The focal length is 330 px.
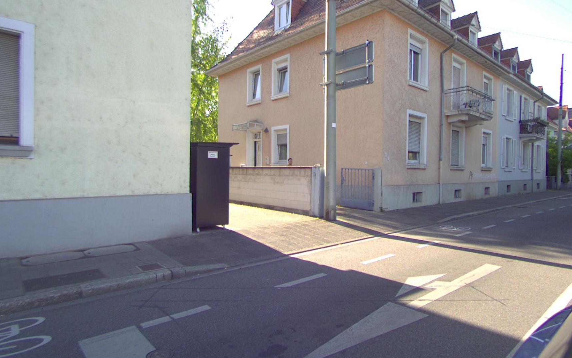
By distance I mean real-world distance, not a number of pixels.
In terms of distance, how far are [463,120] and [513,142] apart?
8.78 meters

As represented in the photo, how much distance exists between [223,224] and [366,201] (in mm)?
6301

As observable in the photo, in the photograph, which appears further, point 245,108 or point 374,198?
point 245,108

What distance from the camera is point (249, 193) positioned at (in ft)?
41.3

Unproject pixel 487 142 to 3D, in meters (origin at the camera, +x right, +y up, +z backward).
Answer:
(11.92, 2.12, -20.15)

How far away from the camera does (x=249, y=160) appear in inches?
729

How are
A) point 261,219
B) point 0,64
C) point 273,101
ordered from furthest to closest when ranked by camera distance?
1. point 273,101
2. point 261,219
3. point 0,64

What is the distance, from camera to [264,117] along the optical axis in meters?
17.3

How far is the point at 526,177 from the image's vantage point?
81.6 feet

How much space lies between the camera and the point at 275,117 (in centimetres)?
1665

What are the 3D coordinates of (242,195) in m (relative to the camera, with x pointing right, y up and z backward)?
(-1.69, -0.60, -12.92)

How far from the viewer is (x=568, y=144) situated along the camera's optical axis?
34.7 meters

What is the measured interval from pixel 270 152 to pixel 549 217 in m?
11.5

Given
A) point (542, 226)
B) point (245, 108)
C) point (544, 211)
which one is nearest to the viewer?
point (542, 226)

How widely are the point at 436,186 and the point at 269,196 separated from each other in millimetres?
7966

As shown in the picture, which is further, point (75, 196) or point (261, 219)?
point (261, 219)

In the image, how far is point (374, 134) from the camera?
1251 cm

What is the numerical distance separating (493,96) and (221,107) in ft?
48.3

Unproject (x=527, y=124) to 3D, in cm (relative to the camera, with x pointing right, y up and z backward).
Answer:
(1697, 367, -2400)

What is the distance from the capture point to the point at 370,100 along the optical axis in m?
12.6

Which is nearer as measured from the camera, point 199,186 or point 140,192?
point 140,192

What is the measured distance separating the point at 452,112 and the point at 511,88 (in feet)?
33.7

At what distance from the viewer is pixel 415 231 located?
29.1 ft
